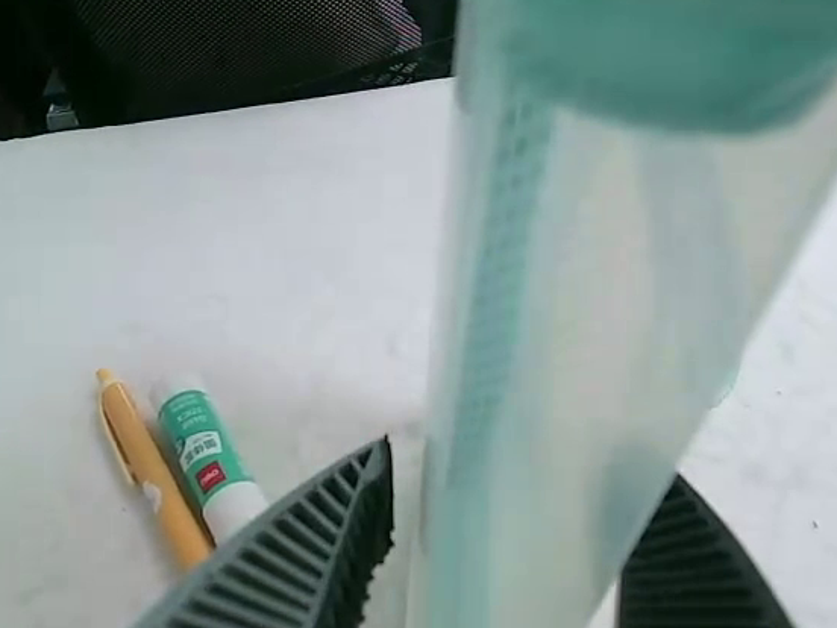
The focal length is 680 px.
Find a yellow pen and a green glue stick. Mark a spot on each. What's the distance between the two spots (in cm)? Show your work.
Yellow pen: pixel (140, 460), depth ≈ 25.6 cm
Green glue stick: pixel (228, 495), depth ≈ 23.7 cm
Offset across the image ≈ 3.9 cm
Depth offset = 25.6 − 23.7 = 1.9 cm
Distance = √(offset across the image² + depth offset²) = √(3.9² + 1.9²) = 4.3 cm
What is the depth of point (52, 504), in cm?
25.7
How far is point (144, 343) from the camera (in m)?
0.311
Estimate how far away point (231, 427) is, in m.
0.275
